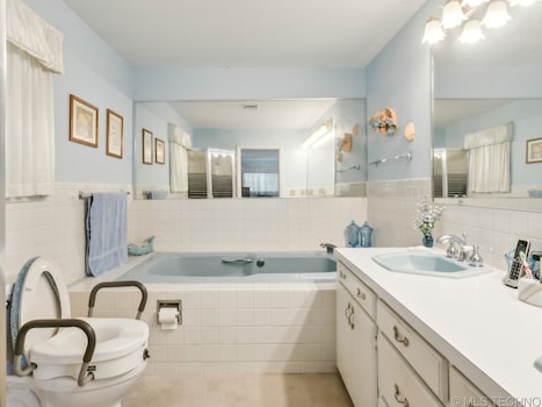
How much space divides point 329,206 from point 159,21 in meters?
2.16

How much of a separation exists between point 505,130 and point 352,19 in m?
1.40

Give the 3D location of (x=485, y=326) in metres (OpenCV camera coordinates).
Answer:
(0.56, 0.32, 0.87)

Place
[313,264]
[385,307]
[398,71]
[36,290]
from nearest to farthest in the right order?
1. [385,307]
2. [36,290]
3. [398,71]
4. [313,264]

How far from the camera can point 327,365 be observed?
6.99ft

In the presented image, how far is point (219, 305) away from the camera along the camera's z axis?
82.1 inches

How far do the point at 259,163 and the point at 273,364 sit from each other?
190 centimetres

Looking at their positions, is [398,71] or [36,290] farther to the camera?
[398,71]

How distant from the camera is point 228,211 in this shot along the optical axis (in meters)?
3.25

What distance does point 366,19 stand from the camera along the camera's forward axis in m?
2.34

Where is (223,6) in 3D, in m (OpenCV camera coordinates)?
(-0.32, -1.30, 2.13)

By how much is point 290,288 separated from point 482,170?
4.14ft

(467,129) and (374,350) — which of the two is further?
(467,129)

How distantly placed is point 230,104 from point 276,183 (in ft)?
2.98

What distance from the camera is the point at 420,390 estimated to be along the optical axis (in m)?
0.95

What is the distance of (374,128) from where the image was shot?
2.80 metres

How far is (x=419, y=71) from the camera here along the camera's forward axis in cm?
223

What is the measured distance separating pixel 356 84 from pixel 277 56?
2.80ft

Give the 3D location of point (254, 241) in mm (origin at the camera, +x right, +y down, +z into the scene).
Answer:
(-171, 383, 3266)

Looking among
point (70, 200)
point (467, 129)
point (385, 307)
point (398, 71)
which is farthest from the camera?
point (398, 71)

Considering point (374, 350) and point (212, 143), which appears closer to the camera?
point (374, 350)

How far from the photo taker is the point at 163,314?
2.02 m

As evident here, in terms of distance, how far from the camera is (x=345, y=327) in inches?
71.3
